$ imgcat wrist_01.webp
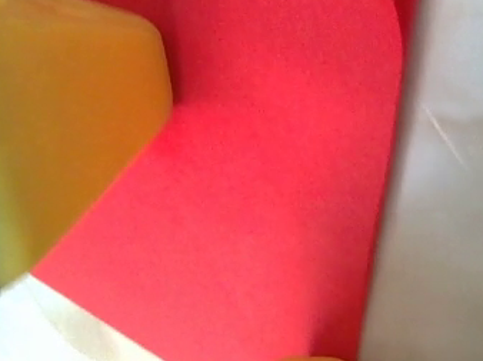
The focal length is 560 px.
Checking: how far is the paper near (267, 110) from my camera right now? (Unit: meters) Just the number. 0.086
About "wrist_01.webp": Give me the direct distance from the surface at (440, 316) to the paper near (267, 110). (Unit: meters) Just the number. 0.039
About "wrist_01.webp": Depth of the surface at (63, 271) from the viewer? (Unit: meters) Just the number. 0.138
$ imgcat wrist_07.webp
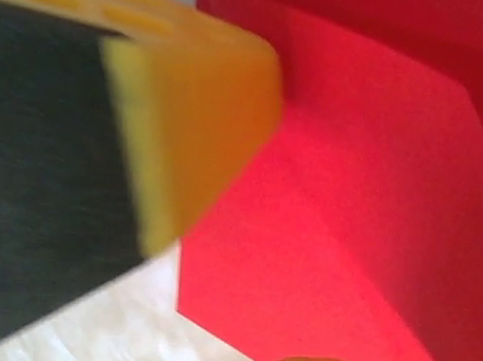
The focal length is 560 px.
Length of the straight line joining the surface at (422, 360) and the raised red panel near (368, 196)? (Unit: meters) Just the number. 0.036
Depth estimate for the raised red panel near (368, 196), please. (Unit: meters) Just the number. 0.114
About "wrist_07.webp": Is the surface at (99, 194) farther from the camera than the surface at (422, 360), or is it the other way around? surface at (422, 360)
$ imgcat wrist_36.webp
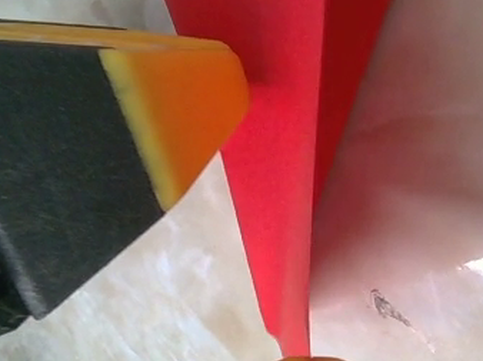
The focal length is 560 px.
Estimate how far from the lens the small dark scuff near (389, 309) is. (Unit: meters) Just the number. 0.136
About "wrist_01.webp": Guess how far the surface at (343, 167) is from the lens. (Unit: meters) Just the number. 0.080
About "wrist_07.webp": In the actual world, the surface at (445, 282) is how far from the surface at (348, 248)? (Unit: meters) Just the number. 0.022
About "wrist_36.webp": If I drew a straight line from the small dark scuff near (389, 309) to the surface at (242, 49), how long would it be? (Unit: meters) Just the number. 0.076
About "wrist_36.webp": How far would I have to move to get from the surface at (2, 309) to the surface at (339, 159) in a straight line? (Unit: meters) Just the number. 0.079
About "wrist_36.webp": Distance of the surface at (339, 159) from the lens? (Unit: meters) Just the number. 0.135
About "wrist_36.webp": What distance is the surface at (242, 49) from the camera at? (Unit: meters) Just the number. 0.148
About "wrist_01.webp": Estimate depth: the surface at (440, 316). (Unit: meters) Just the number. 0.077
